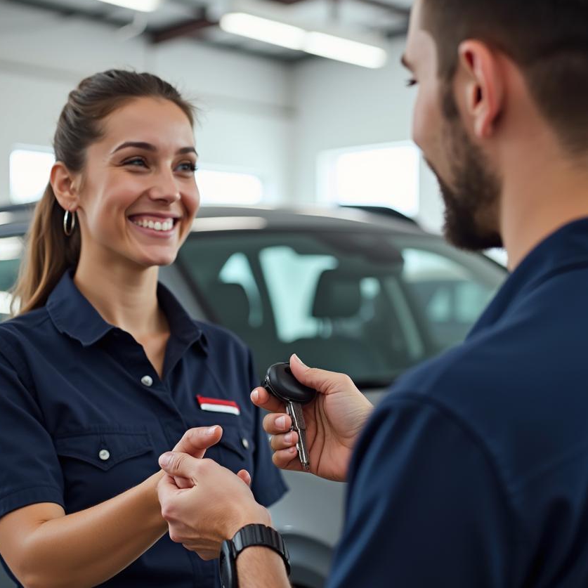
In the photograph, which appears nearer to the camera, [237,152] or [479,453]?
[479,453]

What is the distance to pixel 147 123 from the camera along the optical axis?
1.84 meters

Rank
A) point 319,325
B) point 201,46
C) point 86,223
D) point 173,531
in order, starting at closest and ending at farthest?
1. point 173,531
2. point 86,223
3. point 319,325
4. point 201,46

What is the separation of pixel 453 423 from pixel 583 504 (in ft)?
0.38

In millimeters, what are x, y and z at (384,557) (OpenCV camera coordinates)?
(71, 206, 712)

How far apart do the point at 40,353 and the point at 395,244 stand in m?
1.77

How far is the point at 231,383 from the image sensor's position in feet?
6.13

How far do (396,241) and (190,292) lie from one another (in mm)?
962

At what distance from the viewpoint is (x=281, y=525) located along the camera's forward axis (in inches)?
85.4

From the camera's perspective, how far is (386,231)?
3.22m

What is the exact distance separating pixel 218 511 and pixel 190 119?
3.37 ft

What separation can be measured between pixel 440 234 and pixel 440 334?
39 cm

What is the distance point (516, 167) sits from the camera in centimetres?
82

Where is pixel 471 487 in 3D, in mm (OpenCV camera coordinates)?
(134, 147, 693)

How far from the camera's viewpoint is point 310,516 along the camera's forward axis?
2.17 m

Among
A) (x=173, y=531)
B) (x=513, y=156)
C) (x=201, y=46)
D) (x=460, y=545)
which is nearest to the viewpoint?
(x=460, y=545)

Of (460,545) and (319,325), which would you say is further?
(319,325)

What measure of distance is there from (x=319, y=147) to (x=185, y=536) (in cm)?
1186

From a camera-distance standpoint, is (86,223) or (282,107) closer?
(86,223)

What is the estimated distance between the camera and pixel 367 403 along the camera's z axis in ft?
4.56

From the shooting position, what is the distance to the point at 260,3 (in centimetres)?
765

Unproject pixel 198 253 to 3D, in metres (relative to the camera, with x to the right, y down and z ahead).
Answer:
(-0.28, -0.12, 2.68)

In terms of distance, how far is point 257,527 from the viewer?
3.63 ft
